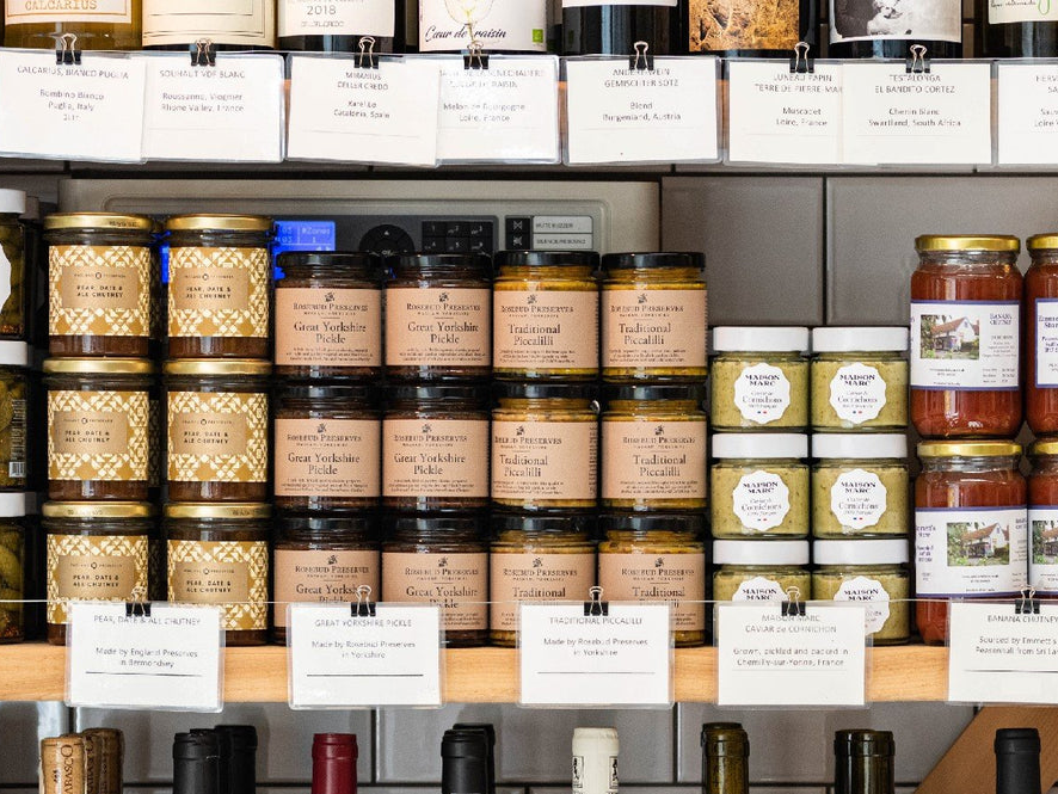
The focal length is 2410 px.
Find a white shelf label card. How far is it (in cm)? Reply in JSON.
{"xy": [916, 114], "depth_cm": 156.8}
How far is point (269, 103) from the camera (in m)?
1.55
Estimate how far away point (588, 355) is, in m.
1.63
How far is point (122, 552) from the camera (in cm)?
161.3
